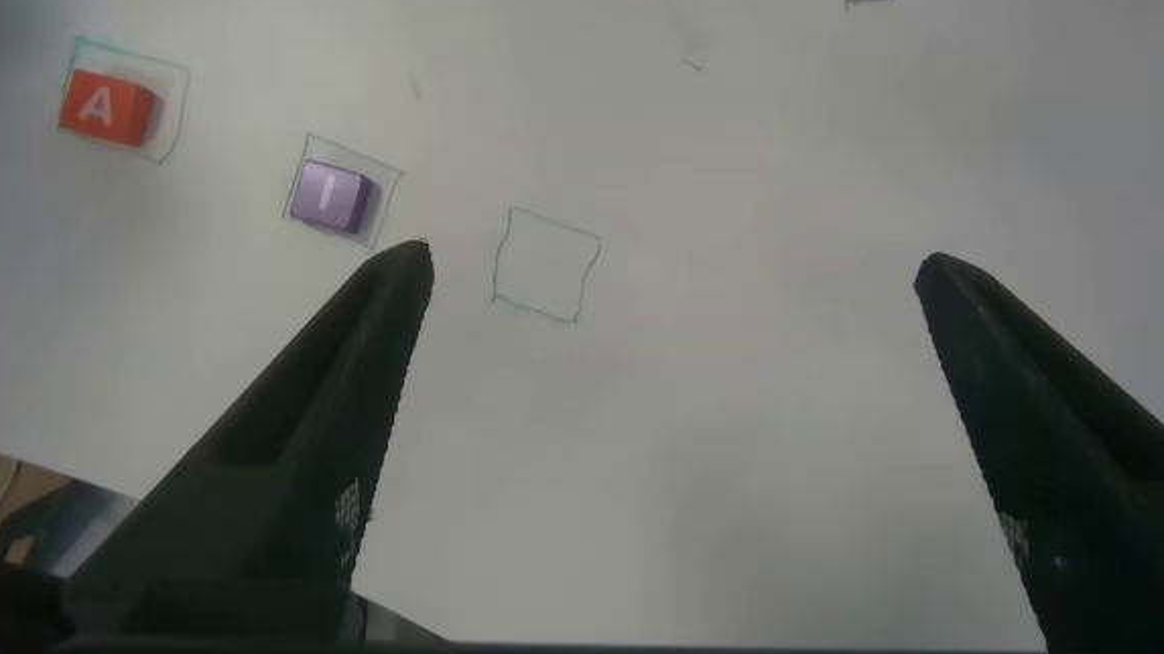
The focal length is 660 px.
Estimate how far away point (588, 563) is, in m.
0.341
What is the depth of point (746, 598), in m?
0.346
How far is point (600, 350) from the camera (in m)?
0.346
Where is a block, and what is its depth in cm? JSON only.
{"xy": [106, 110], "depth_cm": 31.5}
